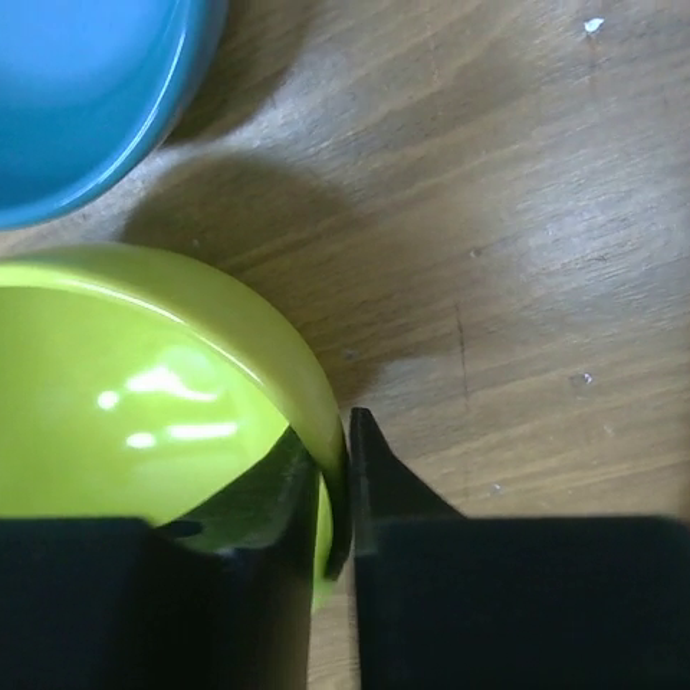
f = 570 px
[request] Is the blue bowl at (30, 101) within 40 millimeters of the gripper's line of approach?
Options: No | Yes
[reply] No
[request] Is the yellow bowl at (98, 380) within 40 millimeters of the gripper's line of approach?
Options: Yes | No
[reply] No
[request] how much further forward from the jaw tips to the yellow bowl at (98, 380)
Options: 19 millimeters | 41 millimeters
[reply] 19 millimeters
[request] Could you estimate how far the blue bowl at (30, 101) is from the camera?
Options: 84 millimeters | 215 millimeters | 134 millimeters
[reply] 134 millimeters
